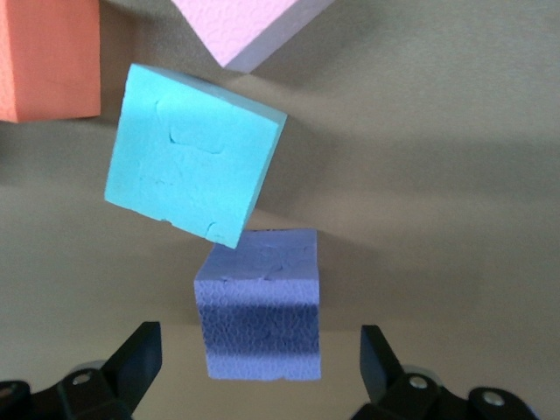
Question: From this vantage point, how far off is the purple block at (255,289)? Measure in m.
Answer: Around 0.153m.

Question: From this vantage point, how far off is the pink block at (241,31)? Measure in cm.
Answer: Estimated at 11.7cm.

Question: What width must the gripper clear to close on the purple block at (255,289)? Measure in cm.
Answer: Maybe 5.6cm.

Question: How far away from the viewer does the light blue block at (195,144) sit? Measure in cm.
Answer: I'd say 13.6cm.

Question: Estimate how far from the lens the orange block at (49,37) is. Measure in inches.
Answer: Looks like 5.7in.

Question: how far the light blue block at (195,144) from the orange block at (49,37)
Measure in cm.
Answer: roughly 8.1cm

